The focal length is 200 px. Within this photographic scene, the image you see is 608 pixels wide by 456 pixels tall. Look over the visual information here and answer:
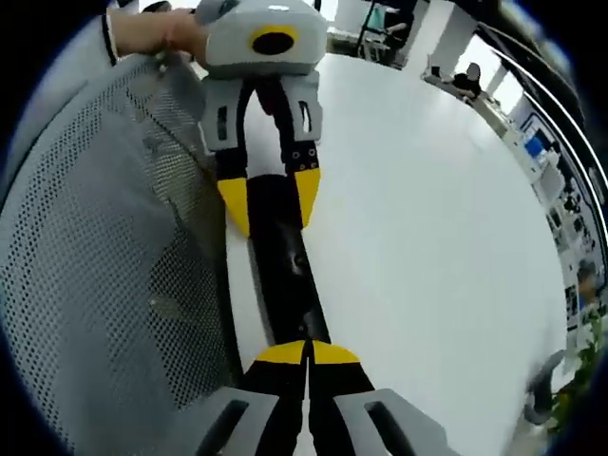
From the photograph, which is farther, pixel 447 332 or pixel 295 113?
pixel 447 332

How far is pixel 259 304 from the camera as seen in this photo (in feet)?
0.46

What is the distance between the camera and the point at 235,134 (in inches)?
4.59

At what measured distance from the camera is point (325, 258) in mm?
161

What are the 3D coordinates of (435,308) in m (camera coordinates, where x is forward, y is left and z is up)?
(0.156, -0.126, -0.062)

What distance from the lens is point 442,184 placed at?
227mm

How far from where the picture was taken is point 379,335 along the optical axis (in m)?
0.14

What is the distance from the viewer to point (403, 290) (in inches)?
6.27

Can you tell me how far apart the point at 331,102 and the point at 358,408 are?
359mm

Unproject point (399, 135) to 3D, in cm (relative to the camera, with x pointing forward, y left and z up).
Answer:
(25.6, -14.8, 17.1)

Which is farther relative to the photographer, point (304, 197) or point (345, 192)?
point (345, 192)

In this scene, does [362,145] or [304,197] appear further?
[362,145]

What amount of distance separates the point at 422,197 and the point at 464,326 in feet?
0.52

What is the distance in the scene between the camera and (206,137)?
0.366 ft

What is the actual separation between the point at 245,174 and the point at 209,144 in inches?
1.36

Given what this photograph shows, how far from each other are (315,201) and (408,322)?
0.14m

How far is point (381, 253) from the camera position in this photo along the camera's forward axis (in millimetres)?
170

